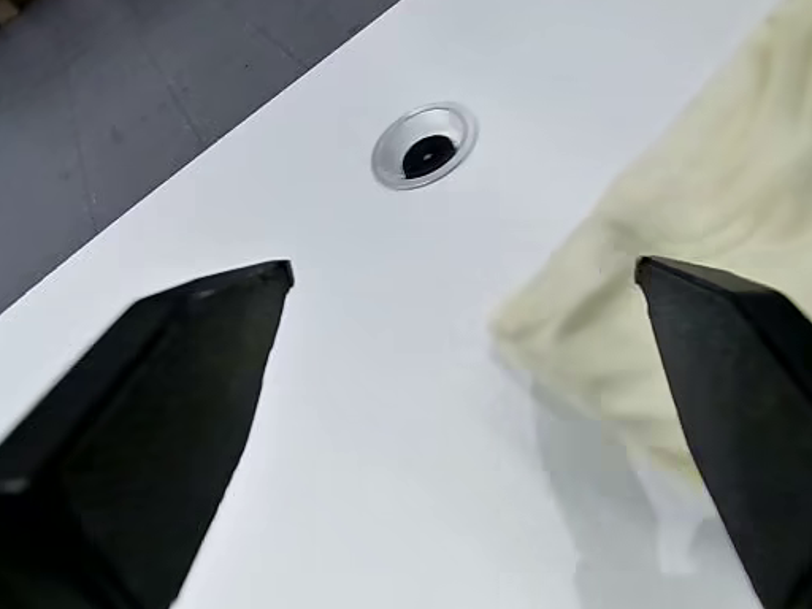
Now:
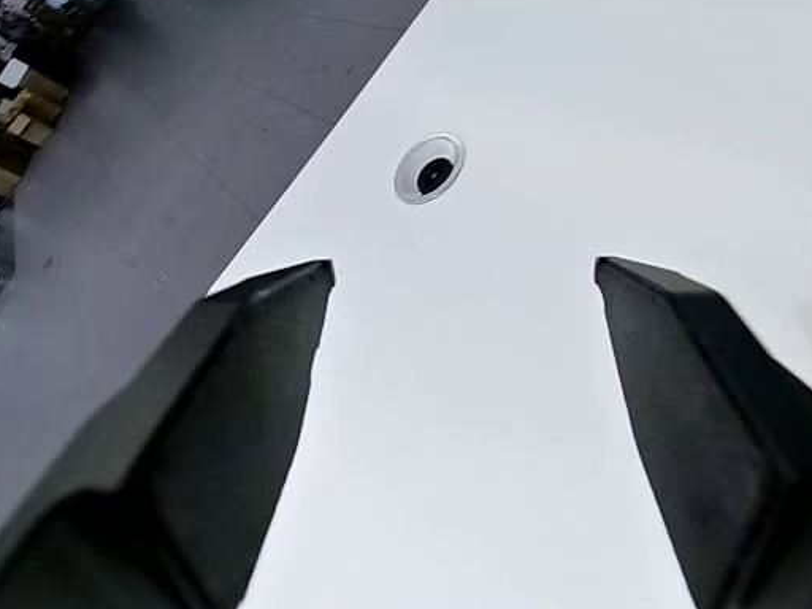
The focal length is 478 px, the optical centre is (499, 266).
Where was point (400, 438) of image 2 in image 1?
[293, 519]
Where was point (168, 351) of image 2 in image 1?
on the gripper
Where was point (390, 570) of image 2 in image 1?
out of view
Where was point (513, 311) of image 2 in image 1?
[495, 371]
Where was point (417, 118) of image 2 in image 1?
[420, 82]
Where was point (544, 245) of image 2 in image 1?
[557, 287]
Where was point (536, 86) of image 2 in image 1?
[581, 78]
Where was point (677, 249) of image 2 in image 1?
hidden
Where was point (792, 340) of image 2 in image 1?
out of view
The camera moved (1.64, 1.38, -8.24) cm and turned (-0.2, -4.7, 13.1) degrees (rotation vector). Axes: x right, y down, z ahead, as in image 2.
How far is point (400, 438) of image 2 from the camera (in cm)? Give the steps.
In image 1: (293, 519)
Lens distortion: small
Without the rotation = (293, 519) rotated by (0.2, 4.7, -13.1) degrees = (398, 545)
Parallax in y = 545 - 438 = 107 px
Pixels from centre = 545 - 266 = 279 px
Depth = (focal length * move down - pixels from centre * move ahead) / parallax = (478 * 1.38 - 279 * (-8.24)) / 107 = (659.64 - (-2298.96)) / 107 = 2958.6 / 107 = 27.7 cm
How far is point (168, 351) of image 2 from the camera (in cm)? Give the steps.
In image 1: it moves with the camera, so can't triangulate
Estimated depth: about 6.3 cm
